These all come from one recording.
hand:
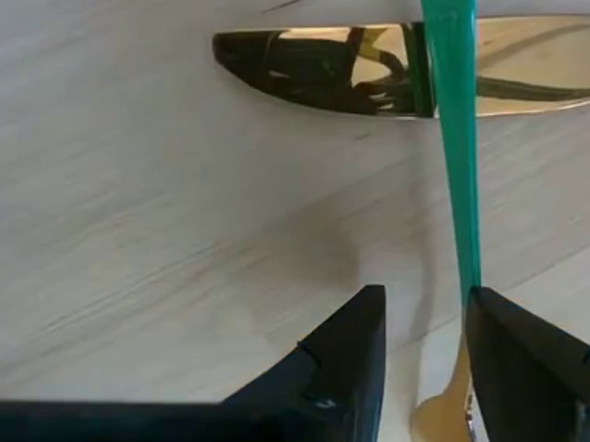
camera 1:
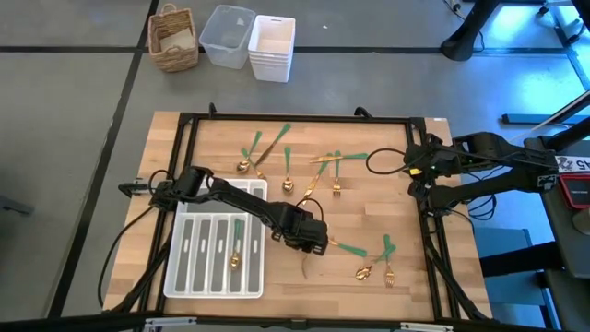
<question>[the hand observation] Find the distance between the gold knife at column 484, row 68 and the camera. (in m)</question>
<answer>0.091 m</answer>
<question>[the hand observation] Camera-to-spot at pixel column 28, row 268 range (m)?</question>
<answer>0.095 m</answer>
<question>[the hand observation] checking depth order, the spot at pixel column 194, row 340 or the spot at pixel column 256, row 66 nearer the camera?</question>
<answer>the spot at pixel column 256, row 66</answer>
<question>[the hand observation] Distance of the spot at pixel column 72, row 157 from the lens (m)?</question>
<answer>0.089 m</answer>
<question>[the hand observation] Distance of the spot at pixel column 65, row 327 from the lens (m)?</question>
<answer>0.100 m</answer>
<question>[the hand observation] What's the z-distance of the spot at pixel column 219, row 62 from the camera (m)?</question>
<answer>0.086 m</answer>
